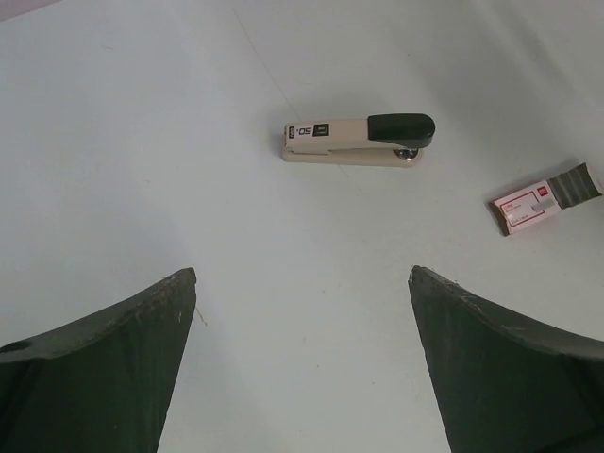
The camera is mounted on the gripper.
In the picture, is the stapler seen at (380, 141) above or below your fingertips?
Above.
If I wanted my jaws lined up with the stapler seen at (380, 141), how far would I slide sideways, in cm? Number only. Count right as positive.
7.5
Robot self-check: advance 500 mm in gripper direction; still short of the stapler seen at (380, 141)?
No.
